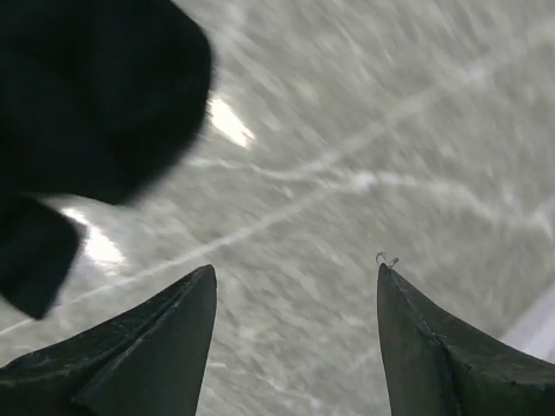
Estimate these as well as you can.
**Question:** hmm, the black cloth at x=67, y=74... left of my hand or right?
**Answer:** Left.

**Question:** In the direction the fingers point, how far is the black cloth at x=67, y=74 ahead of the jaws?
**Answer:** 6.1in.

